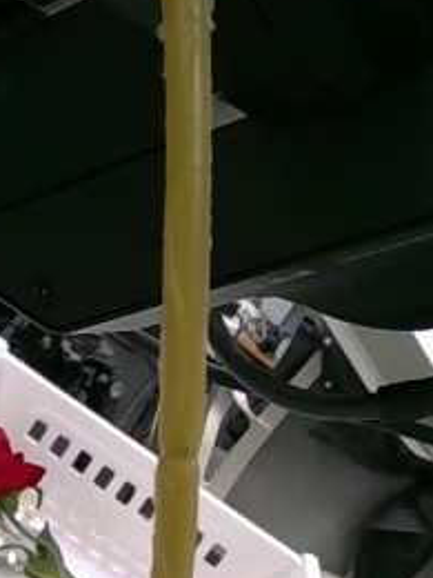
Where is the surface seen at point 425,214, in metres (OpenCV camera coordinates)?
(0.024, -0.008, 0.106)

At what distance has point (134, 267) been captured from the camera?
0.390 feet

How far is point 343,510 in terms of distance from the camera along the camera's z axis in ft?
6.78

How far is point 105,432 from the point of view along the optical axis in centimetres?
79.3

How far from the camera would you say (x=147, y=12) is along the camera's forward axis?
0.08 metres

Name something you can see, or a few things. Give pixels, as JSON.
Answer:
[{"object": "stem", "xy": [167, 572]}]

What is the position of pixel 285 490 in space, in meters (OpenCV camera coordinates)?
(0.167, 0.490, 2.093)

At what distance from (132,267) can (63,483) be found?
70.7cm

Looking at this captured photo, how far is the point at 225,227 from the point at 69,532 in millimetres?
720

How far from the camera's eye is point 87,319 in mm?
123

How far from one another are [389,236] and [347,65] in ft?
0.07

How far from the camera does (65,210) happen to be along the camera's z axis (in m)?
0.12

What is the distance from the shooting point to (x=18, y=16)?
12.7 cm

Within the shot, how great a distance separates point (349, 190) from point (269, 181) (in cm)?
1.0

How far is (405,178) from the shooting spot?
0.347 ft
